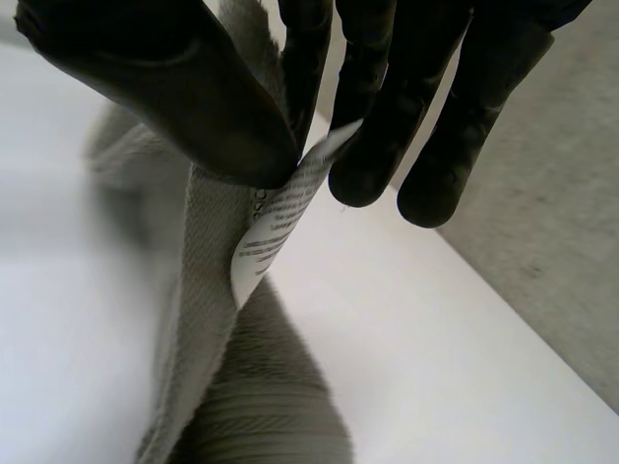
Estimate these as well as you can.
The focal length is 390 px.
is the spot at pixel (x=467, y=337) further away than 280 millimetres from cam yes
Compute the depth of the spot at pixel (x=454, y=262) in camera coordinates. 697 millimetres
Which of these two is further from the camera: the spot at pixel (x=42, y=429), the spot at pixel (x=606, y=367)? the spot at pixel (x=606, y=367)
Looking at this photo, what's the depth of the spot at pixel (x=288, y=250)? 466 millimetres
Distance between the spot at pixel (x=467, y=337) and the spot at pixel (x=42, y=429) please 489 millimetres
